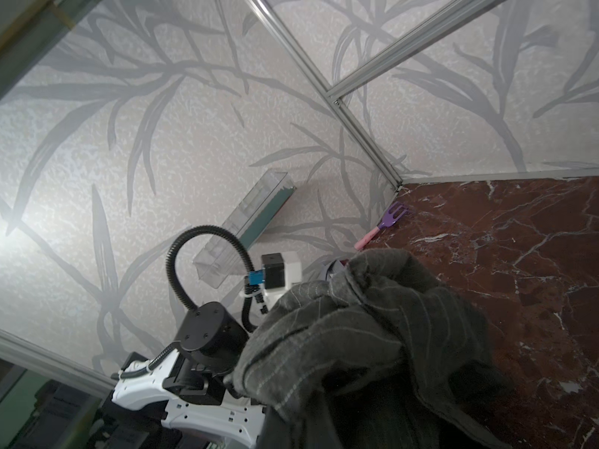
Please compare the spot at 94,375 and the spot at 425,49 and say which is nearer to the camera.
=> the spot at 425,49
how far away is the spot at 73,38 from the camera in this shot
=> 22.8 in
Which one is farther, camera-wise: the spot at 531,23 or the spot at 292,397?
=> the spot at 531,23
The spot at 580,129 or the spot at 160,320: which one is nearer the camera?
=> the spot at 580,129
How far does the spot at 531,23 sit from the spot at 292,397?
=> 24.4 in
What's the as-the-crow-flies distance from the spot at 73,38 to the spot at 580,129?
=> 42.7 in
